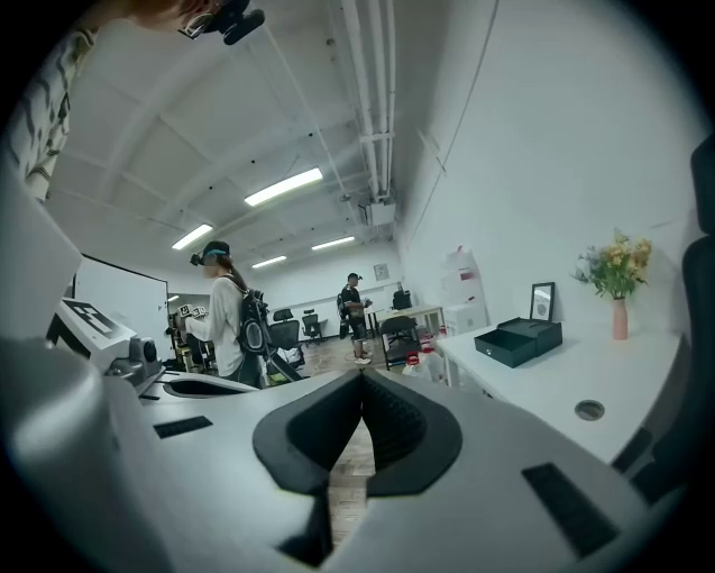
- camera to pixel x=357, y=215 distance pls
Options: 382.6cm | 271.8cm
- 382.6cm
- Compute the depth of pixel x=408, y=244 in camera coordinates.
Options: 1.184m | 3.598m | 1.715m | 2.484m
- 3.598m
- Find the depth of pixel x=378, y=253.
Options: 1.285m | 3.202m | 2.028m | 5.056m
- 5.056m
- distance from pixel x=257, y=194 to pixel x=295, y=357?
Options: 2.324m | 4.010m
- 2.324m
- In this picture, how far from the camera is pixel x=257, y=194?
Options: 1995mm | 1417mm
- 1995mm
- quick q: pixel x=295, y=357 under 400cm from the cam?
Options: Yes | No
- Yes
